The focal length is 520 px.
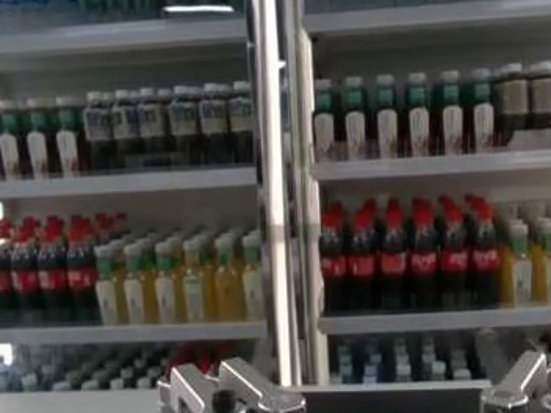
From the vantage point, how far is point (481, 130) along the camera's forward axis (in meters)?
1.137

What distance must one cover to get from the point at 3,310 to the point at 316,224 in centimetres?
81.0

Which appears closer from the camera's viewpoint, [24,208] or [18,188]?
[18,188]

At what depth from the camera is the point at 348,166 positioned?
3.850ft

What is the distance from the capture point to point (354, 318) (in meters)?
1.166

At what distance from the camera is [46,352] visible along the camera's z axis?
5.059 feet

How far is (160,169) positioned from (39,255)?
359 millimetres

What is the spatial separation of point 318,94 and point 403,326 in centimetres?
56.9

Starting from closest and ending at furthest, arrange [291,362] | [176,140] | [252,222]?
[291,362], [176,140], [252,222]

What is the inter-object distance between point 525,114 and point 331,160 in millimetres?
459

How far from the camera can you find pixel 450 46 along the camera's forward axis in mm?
1388

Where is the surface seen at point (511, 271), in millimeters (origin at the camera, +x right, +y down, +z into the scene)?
(534, 147, 1106)

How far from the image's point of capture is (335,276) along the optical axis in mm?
1193

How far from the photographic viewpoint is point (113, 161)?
1362 mm

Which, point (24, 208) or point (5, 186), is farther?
point (24, 208)

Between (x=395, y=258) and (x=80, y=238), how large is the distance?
0.774 metres

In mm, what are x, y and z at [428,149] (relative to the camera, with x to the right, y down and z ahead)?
(355, -133, 1177)

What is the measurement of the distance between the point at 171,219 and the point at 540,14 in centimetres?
113.7

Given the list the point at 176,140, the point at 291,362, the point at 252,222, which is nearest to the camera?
the point at 291,362

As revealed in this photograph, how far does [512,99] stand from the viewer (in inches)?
44.18

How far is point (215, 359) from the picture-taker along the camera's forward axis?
4.449 feet

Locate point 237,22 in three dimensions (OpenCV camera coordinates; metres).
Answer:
(-0.082, -0.420, 1.243)

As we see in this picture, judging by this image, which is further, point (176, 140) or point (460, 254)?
point (176, 140)
